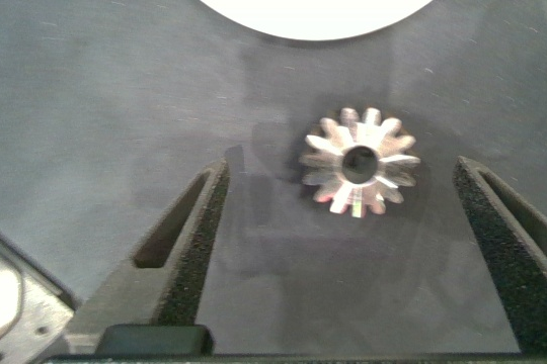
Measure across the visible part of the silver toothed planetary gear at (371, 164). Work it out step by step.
True span ≈ 3.8 cm
Edge pixels: (310, 151), (411, 173)
Apparent span = √((411 - 310)² + (173 - 151)²) = 103 px
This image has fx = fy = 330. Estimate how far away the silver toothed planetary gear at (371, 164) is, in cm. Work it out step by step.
Depth = focal length × true span / apparent span = 330 × 3.8 / 103 = 12.2 cm
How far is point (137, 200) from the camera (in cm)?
15.9
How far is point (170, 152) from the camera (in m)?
0.150
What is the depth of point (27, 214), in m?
0.166
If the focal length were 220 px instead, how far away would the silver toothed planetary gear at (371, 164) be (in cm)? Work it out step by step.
Depth = focal length × true span / apparent span = 220 × 3.8 / 103 = 8.1 cm
